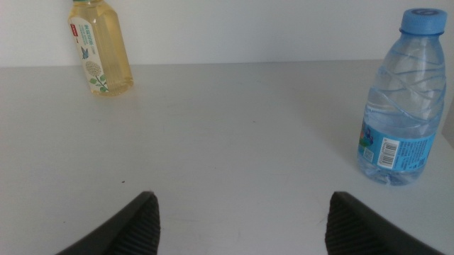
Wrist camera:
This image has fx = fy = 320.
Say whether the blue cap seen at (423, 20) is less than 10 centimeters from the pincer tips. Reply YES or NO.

NO

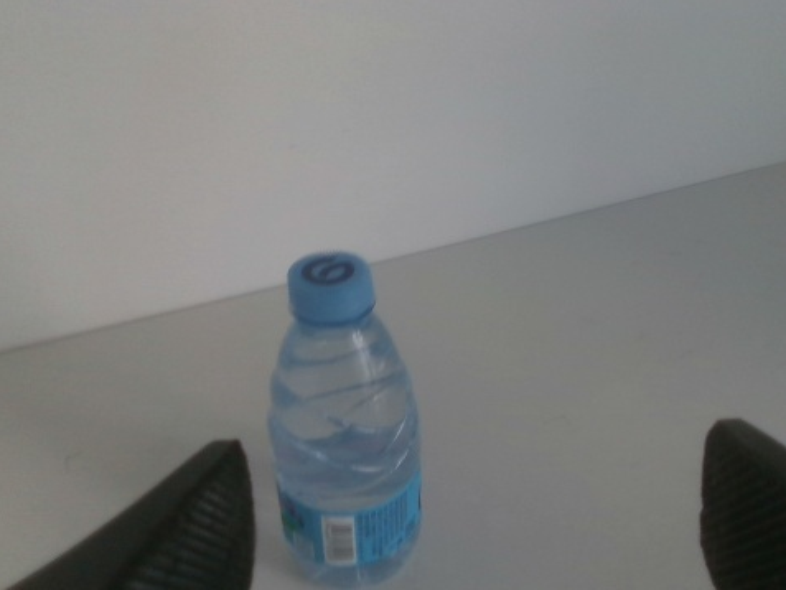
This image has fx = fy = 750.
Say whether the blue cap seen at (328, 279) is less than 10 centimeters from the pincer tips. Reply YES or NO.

NO

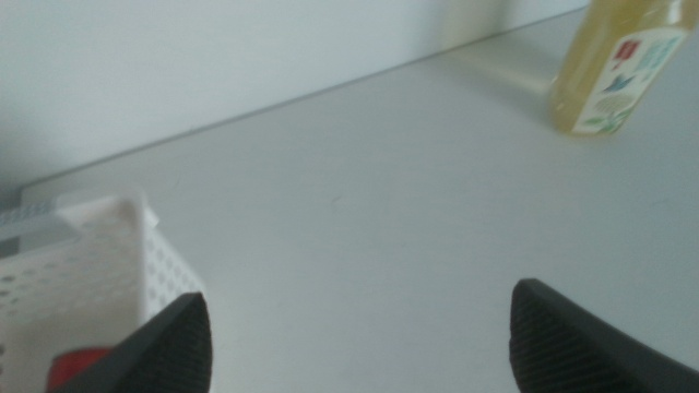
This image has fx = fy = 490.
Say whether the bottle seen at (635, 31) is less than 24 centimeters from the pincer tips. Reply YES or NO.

NO

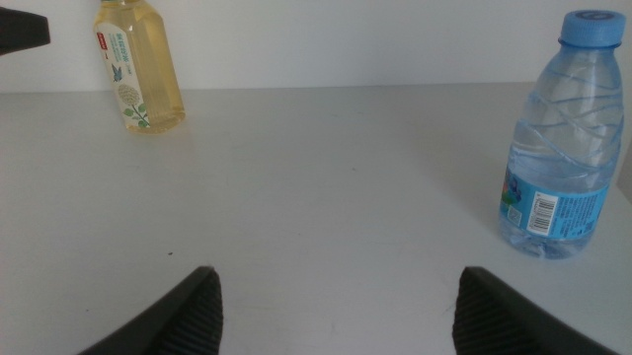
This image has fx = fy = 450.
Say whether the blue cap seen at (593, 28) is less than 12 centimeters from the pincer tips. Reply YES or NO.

NO

